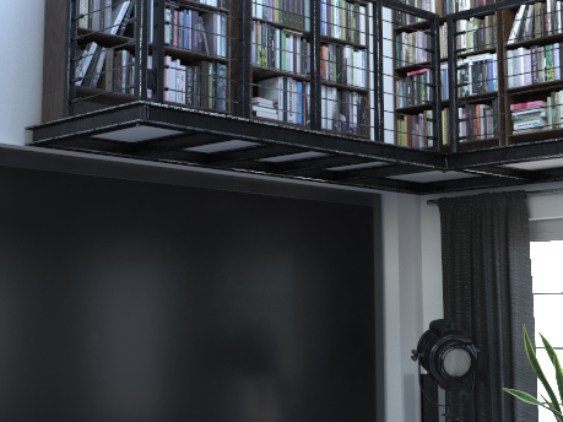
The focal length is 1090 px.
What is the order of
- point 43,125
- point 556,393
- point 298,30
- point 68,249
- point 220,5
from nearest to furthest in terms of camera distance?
point 43,125
point 68,249
point 220,5
point 298,30
point 556,393

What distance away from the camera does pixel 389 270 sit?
7.46 metres

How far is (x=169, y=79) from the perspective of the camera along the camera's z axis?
5.76 m

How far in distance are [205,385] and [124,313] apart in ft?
2.33

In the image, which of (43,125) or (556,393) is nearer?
(43,125)

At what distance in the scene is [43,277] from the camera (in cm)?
558

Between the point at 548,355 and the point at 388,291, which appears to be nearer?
the point at 548,355

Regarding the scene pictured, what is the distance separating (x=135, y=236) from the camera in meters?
6.01

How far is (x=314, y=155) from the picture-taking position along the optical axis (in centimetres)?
626

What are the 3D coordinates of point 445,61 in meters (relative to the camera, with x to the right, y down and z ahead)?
(1.09, -0.99, 7.21)

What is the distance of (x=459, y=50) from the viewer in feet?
20.7

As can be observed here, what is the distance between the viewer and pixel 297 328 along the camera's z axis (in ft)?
22.5

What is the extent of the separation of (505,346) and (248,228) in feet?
5.86

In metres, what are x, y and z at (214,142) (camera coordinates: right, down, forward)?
(-0.34, -0.34, 5.41)

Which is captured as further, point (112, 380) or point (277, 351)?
point (277, 351)

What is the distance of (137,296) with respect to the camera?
6.00 m

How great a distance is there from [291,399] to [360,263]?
3.53 ft

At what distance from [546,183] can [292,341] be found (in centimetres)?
189

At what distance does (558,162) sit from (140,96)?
292cm

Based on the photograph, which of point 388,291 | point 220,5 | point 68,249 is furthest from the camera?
point 388,291

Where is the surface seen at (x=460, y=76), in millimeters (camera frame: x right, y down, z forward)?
(1171, -880, 7100)

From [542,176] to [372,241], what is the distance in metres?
1.23

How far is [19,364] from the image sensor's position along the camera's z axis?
5453 millimetres
